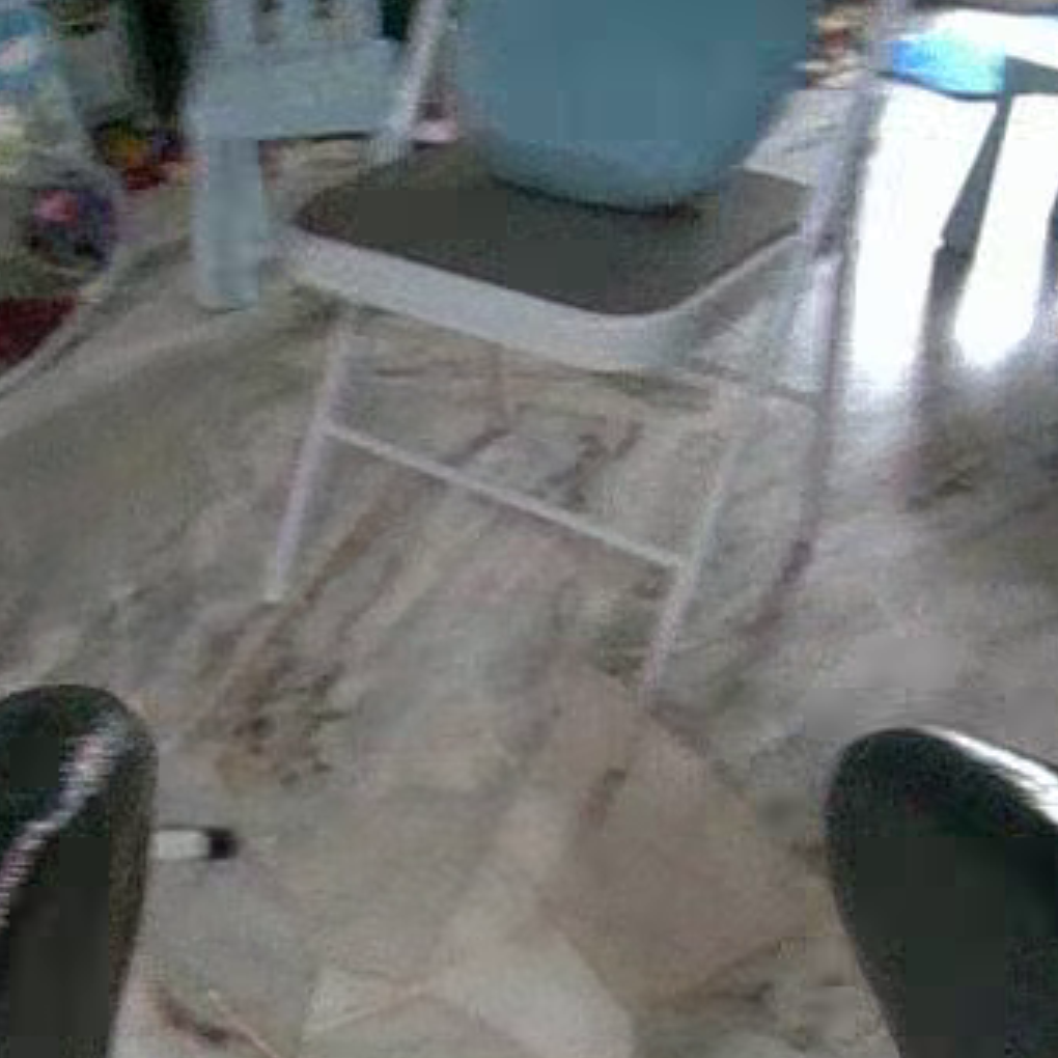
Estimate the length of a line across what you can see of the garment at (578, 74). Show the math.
Actual size ≈ 25.4 cm
Endpoints: (458, 74), (795, 74)
Size in pixels = 795 - 458 = 337 px
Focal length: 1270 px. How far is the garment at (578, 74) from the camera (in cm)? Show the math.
Depth = focal length × actual size / size in pixels = 1270 × 25.4 / 337 = 95.7 cm
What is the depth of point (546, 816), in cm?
102.9
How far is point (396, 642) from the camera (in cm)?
119.4
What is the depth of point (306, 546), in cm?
130.8
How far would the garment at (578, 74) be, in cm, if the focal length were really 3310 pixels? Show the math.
Depth = focal length × actual size / size in pixels = 3310 × 25.4 / 337 = 249.5 cm
